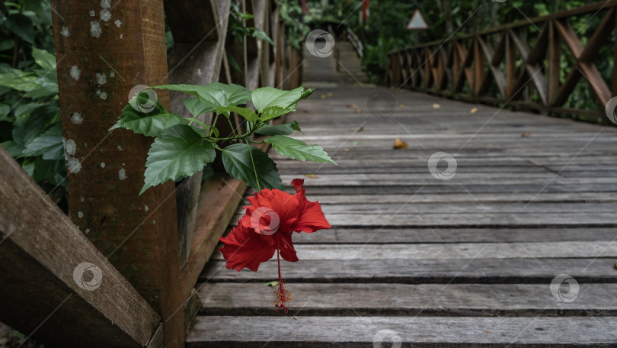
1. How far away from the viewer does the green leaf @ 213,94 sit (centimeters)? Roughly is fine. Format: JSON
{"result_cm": 73}
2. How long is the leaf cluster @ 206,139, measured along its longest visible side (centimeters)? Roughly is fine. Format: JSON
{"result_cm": 25}
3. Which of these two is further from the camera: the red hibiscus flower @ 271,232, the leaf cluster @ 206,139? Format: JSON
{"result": "leaf cluster"}
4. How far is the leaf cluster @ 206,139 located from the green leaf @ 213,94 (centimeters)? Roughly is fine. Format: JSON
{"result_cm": 5}
